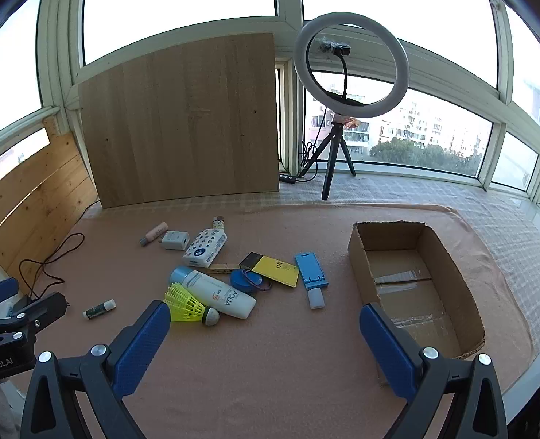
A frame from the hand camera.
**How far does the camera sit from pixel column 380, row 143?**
65.6 cm or so.

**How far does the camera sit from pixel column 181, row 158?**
It's 52.6 cm away.

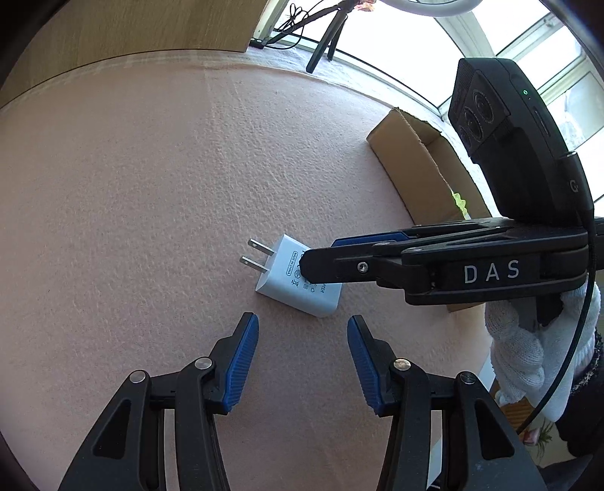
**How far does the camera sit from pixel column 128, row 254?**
11.0 cm or so.

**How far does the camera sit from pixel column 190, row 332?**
It's 11.4 cm away.

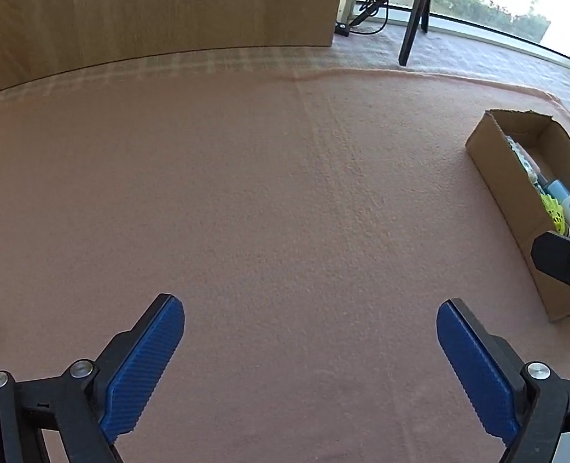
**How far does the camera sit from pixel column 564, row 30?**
61.1 cm or so.

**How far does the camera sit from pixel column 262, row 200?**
It's 30.9 cm away.

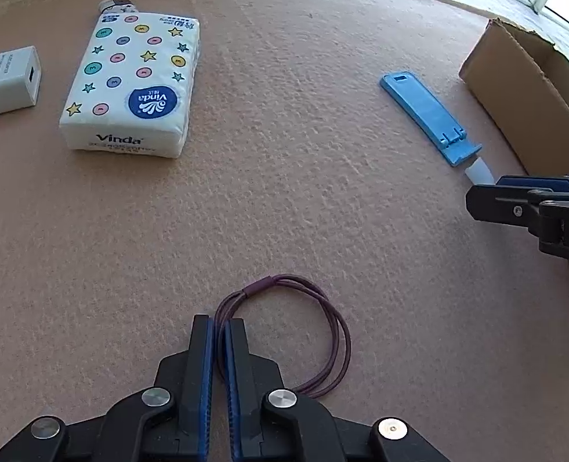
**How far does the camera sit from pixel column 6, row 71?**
12.8 cm or so.

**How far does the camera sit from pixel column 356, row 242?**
It's 15.9 cm away.

